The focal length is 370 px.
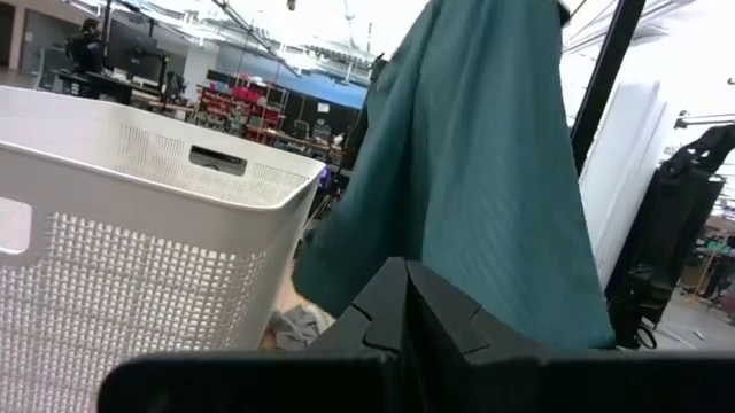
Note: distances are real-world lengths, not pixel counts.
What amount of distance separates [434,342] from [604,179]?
12.120 feet

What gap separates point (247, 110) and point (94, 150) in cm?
417.9

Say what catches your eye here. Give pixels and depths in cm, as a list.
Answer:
- basket wall [139,264]: 13.7 cm

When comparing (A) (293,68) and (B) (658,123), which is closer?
(B) (658,123)

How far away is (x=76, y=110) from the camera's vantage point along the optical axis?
0.35 m

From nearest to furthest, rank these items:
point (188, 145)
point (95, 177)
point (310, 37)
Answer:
point (95, 177) < point (188, 145) < point (310, 37)

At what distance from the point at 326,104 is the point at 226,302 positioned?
4339 millimetres

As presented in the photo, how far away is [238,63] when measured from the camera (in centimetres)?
421.4

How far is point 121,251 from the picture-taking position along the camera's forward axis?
0.14 meters

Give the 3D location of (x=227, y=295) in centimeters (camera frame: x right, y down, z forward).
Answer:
(-5.6, 3.3, 14.4)

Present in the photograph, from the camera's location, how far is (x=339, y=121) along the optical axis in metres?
4.30

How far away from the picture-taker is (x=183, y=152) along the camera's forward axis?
411mm

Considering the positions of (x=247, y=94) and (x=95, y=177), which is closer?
(x=95, y=177)

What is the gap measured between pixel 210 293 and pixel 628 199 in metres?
3.80

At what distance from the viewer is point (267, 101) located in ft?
13.97

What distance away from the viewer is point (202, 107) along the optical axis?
4210mm

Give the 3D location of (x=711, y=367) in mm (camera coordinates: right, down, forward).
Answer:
(33, 15, 35)

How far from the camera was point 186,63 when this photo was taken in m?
4.18
